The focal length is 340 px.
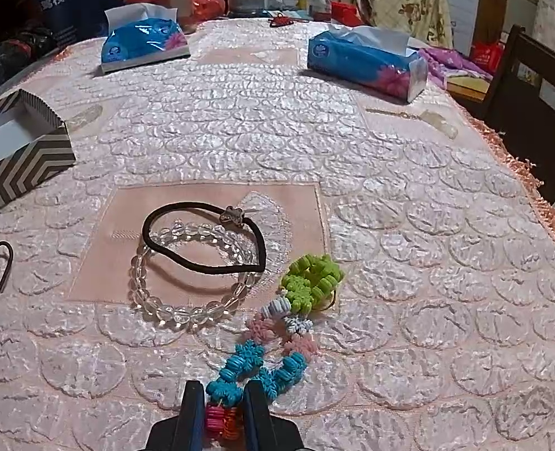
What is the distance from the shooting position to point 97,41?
64.2cm

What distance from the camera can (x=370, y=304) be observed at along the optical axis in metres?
0.16

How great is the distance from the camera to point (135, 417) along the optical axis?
0.11 metres

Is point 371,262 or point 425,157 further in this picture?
point 425,157

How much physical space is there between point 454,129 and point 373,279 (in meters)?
0.26

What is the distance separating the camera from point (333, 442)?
0.355ft

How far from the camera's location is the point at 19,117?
0.34 metres

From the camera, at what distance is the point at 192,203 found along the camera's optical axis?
20.2 centimetres

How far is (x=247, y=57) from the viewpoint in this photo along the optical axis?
1.509 feet

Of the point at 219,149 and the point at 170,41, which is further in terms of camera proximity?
the point at 170,41

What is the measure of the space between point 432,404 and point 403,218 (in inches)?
4.57

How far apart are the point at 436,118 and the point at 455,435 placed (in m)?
0.33

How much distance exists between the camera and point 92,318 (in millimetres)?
141

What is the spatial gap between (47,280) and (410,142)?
29.5cm

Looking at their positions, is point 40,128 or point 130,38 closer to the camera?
point 40,128

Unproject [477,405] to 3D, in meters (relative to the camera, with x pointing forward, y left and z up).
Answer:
(0.121, -0.096, -0.072)

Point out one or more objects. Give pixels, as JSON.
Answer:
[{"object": "colourful bead bracelet", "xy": [271, 340]}, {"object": "clear bead bracelet", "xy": [187, 296]}, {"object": "black hair tie", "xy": [204, 240]}]

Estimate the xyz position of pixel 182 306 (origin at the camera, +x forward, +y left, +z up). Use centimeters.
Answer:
(15.0, 4.3, -3.7)
